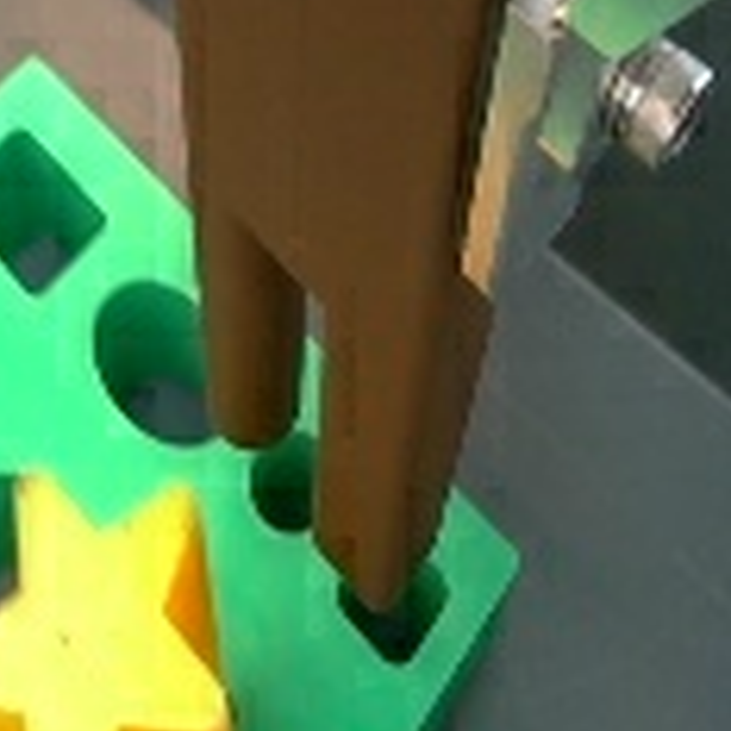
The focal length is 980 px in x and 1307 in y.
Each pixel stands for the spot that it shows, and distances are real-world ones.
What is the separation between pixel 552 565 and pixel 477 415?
0.161 feet

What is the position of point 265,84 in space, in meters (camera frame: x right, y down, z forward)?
(-0.015, -0.033, 0.147)

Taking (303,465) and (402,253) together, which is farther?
(303,465)

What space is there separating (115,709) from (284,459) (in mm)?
153

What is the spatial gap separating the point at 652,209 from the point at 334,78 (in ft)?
0.83

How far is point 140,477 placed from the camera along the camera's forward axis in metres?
0.30

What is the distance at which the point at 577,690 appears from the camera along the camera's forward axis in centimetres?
33.7

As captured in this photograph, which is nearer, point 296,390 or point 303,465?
point 296,390

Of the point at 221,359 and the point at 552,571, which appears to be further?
the point at 552,571

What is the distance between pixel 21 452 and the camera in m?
0.30

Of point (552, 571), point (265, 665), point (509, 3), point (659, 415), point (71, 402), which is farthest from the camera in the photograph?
point (659, 415)

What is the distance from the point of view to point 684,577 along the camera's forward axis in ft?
1.16

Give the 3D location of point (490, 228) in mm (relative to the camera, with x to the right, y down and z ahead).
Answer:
(16, -14, 128)

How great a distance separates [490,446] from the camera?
369 millimetres

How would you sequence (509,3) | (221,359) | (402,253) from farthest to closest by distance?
(221,359)
(402,253)
(509,3)

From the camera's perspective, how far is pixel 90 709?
17.3 cm

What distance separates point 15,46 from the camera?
1.412 feet

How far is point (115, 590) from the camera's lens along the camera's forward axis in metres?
0.18

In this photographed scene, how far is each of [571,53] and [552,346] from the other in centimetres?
28.6

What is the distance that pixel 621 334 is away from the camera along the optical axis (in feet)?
1.28

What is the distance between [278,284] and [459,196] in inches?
2.69

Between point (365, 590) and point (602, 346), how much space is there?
0.20m

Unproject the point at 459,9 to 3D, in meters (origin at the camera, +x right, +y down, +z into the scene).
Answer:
(0.011, -0.031, 0.111)
